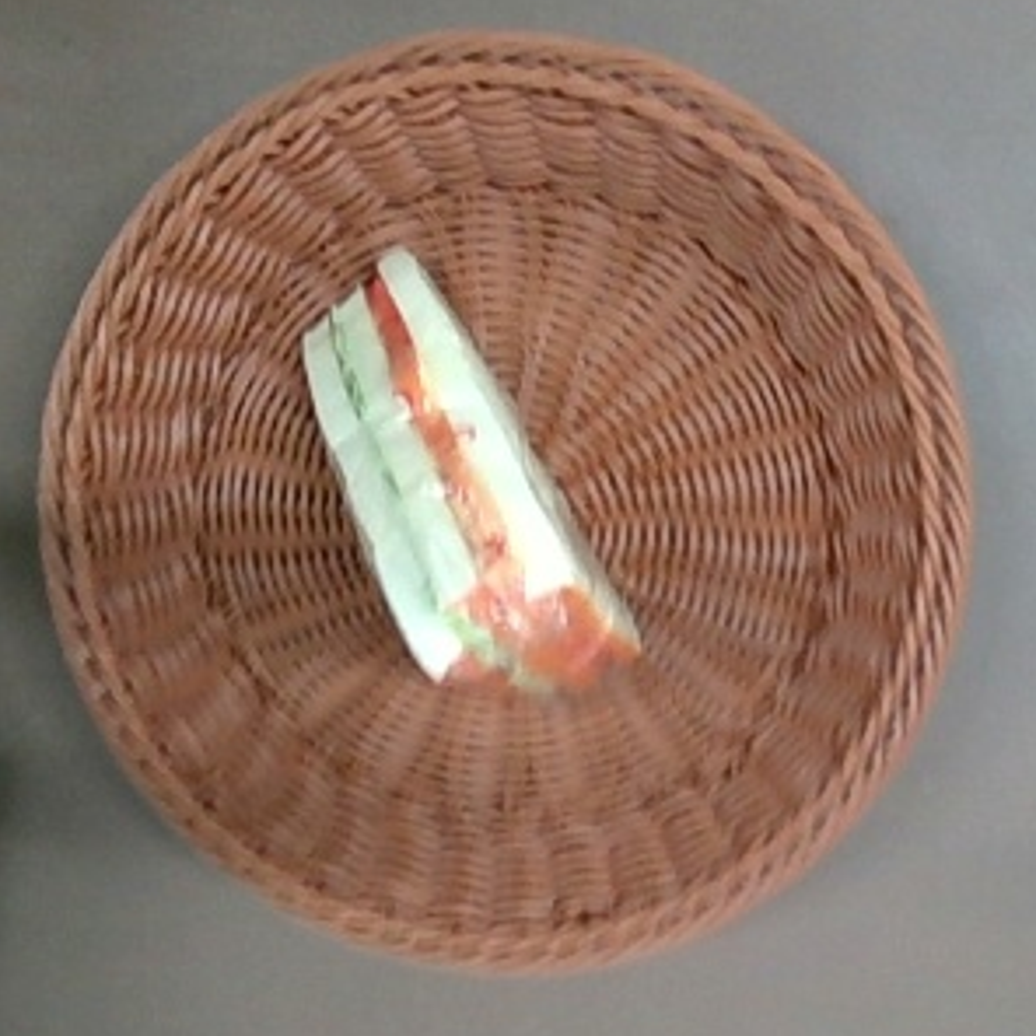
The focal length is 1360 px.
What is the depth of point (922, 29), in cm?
44.5
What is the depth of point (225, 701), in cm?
47.3
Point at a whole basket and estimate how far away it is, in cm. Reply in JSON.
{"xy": [754, 722], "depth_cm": 47.9}
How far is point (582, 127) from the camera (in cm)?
41.4
